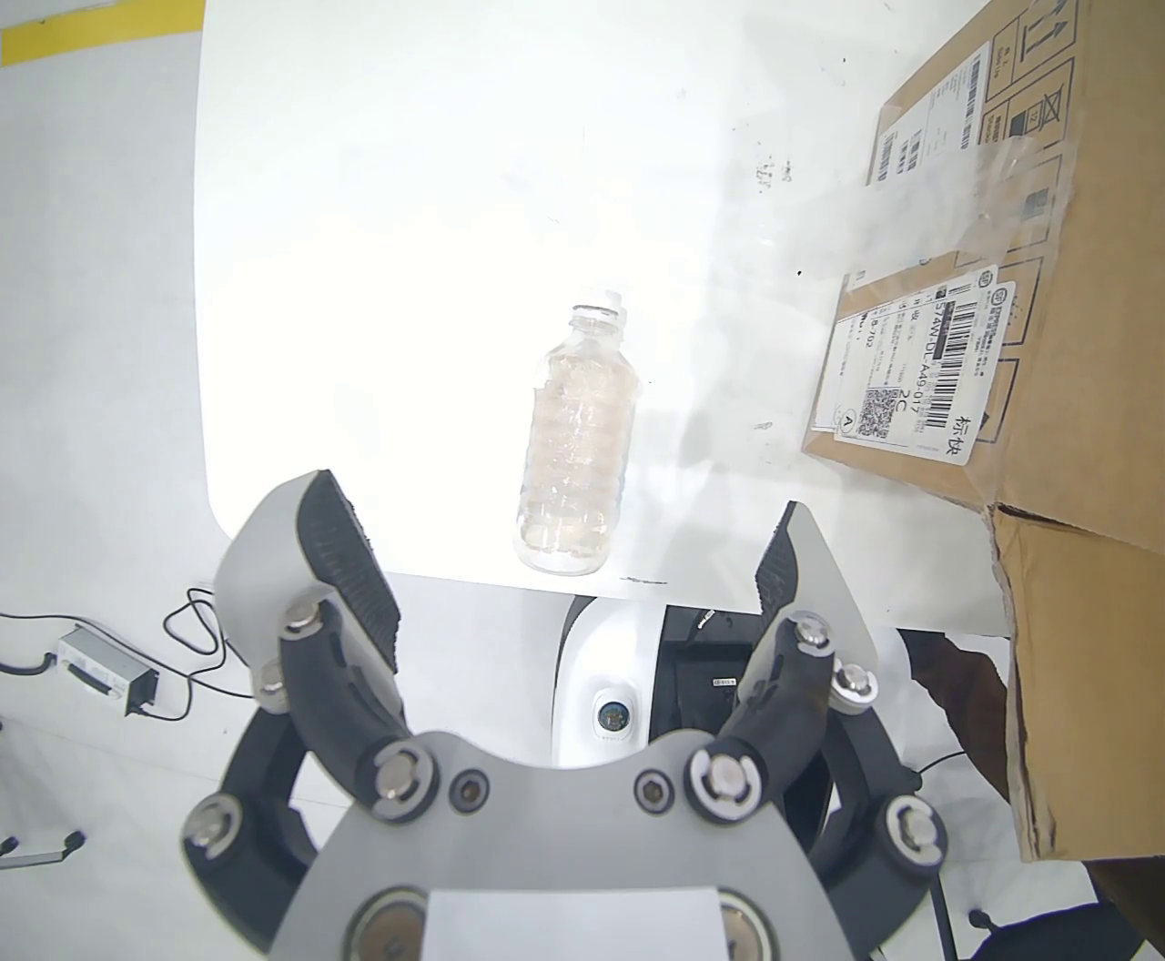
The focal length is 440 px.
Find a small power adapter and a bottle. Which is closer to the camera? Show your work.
Small power adapter: at (127, 682), depth ~ 105.7 cm
Bottle: at (584, 389), depth ~ 26.1 cm
Compare the depths: 26.1 < 105.7
Answer: bottle
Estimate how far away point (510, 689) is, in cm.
107.4
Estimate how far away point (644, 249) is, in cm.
29.2
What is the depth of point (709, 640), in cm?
64.3
